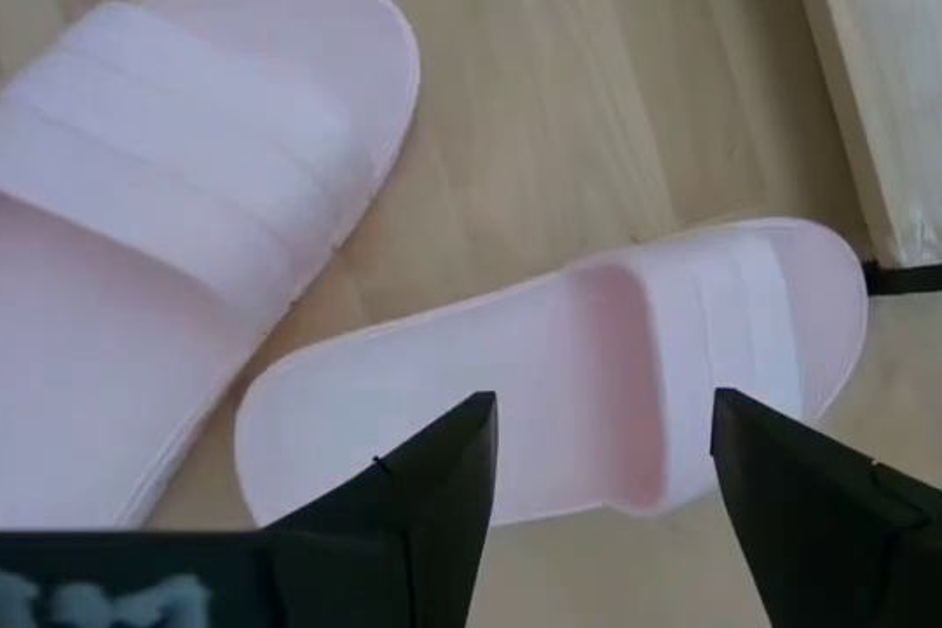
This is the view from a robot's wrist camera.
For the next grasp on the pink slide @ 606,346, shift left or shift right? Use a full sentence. In the photo, the pink slide @ 606,346 is found to the right of the gripper.
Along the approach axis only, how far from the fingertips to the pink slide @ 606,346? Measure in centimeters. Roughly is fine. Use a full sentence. The gripper's remaining advance to be level with the pink slide @ 606,346 is 9 cm.
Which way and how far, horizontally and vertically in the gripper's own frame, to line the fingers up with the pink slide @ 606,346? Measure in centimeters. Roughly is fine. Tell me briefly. You'd move 1 cm right and 3 cm down.
